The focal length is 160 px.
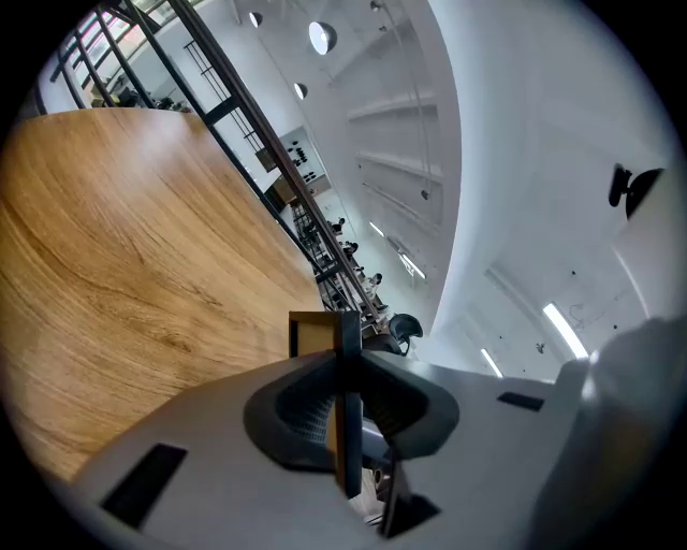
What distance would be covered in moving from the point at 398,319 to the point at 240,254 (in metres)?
0.79

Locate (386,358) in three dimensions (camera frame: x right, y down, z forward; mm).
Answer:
(26, 51, 88)

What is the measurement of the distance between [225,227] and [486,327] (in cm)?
531.1

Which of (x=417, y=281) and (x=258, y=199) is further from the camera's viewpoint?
(x=417, y=281)

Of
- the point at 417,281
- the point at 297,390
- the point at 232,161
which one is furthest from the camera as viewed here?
the point at 417,281

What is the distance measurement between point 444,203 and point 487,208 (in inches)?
29.05

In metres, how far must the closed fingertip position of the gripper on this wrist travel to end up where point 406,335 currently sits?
0.90

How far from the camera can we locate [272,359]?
11.19 inches

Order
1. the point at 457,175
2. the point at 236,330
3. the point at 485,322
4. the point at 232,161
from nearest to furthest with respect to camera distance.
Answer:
the point at 236,330, the point at 232,161, the point at 457,175, the point at 485,322

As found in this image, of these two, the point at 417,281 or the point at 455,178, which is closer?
the point at 455,178

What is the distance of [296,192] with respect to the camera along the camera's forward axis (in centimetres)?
83.1

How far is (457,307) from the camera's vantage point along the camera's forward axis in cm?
377.7

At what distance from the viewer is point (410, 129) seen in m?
2.48

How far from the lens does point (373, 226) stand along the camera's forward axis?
6.06 m

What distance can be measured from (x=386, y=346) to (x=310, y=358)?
76.8cm

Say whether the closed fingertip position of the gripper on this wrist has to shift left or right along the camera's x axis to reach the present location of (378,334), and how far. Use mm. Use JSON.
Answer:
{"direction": "right", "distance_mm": 158}

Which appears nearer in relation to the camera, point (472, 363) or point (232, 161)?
point (232, 161)

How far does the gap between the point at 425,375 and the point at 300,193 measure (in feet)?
3.13

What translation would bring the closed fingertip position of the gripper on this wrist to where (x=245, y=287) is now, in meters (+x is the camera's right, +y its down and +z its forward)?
(-0.224, -0.021, 0.214)

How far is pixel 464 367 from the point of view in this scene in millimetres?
3689

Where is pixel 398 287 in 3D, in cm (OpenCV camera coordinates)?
(194.2, 51.0, 551.2)

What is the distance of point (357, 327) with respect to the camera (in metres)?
0.11

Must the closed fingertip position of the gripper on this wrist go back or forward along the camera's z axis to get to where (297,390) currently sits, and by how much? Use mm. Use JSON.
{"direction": "back", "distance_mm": 46}

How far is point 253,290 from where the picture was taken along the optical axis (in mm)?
348

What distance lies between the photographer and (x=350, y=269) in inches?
54.78

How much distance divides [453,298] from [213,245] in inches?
150.05

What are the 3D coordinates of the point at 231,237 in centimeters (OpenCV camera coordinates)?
(-27.9, -8.7, 35.2)
